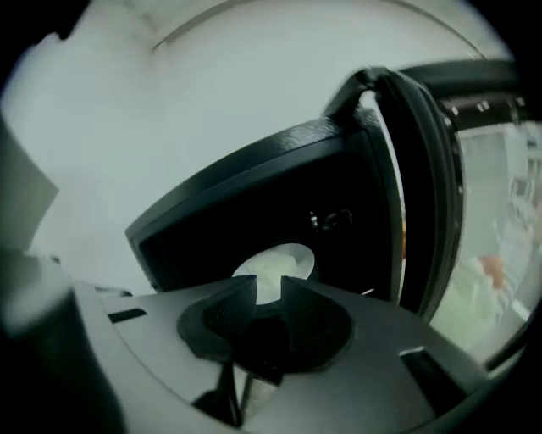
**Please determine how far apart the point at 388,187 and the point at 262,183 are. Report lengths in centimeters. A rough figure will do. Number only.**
11

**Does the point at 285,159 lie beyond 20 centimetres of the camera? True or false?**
false

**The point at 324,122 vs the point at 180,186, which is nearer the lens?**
point at 324,122

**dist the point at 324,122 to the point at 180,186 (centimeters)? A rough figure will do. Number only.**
14

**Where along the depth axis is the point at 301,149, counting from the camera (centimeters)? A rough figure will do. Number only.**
9

